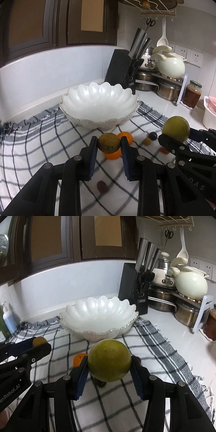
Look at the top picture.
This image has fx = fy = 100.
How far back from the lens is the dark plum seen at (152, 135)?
10.8in

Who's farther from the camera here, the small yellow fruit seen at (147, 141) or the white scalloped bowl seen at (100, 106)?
the white scalloped bowl

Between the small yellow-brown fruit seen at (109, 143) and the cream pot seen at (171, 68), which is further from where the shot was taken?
the cream pot

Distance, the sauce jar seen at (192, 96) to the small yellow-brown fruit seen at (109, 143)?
22.2in

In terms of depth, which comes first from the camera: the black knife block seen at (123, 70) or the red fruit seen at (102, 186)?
the red fruit

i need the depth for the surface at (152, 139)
10.9in

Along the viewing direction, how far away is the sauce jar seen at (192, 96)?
16.4in

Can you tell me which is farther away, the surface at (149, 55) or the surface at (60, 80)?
the surface at (149, 55)

